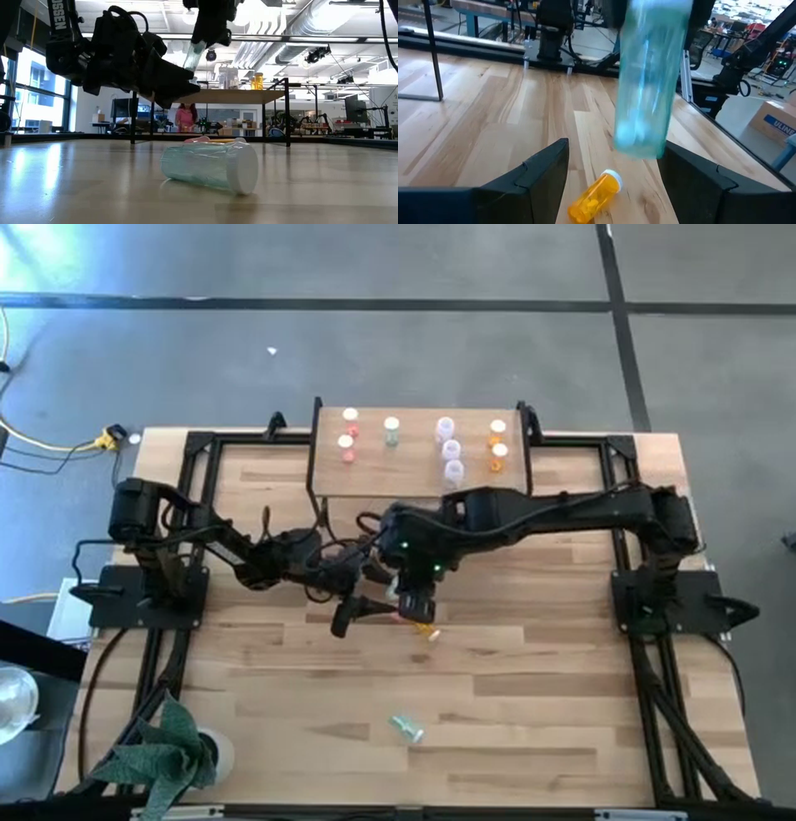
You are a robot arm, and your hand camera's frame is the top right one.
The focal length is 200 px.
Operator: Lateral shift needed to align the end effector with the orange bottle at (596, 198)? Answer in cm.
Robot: Left: 1.2 cm.
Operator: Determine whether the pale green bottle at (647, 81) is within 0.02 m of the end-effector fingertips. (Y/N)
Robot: N.
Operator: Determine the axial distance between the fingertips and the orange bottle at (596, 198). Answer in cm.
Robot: 6.6 cm.
